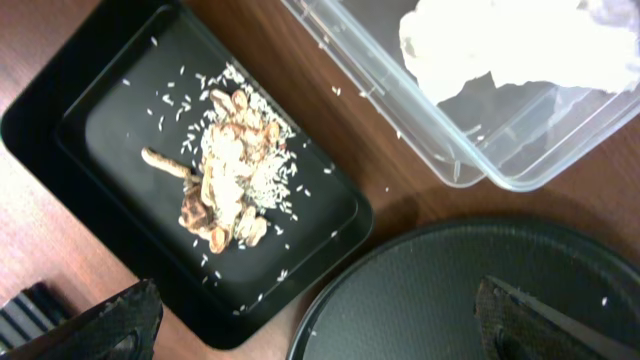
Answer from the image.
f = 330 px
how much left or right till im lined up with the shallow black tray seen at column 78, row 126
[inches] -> 8.7 in left or so.
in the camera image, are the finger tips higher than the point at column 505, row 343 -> Yes.
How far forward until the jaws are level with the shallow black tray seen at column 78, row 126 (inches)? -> I'd say 8.4 in.
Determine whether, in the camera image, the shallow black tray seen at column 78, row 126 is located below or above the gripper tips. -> The shallow black tray seen at column 78, row 126 appears above the gripper tips in the camera image.
